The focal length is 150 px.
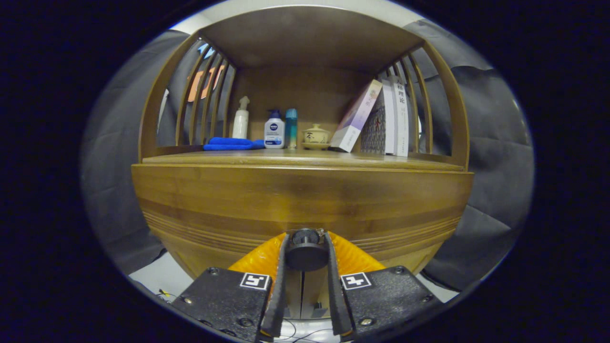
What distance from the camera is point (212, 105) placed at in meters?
0.342

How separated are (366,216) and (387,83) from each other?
39.6cm

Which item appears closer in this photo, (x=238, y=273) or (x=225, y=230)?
(x=238, y=273)

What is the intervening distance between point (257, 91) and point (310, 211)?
19.89 inches

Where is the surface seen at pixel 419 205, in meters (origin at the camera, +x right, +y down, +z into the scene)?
(0.136, 0.045, 0.149)

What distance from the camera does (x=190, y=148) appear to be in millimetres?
268

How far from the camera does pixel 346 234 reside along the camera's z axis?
149 mm

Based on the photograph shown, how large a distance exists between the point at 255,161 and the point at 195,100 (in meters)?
0.302

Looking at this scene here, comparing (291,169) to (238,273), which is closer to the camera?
(238,273)

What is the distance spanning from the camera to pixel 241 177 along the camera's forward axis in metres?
0.140

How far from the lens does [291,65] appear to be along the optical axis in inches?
16.30

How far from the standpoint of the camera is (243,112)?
16.15 inches

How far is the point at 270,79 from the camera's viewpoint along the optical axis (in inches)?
16.87

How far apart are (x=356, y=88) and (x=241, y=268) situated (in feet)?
1.995

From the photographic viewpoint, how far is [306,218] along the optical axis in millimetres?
146

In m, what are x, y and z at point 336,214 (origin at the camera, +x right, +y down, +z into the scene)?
(0.027, 0.046, 0.147)

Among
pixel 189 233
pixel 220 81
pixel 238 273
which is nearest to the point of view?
pixel 238 273

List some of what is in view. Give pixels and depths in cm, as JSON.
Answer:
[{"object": "small lidded pot", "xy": [315, 136], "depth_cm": 40.6}, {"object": "white spray bottle", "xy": [241, 118], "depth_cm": 41.1}, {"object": "dark round knob", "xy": [306, 248], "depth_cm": 10.4}, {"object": "blue folded cloth", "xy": [231, 143], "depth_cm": 33.3}, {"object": "countertop", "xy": [305, 159], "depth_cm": 15.0}, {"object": "white pump bottle", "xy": [274, 129], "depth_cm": 42.9}]
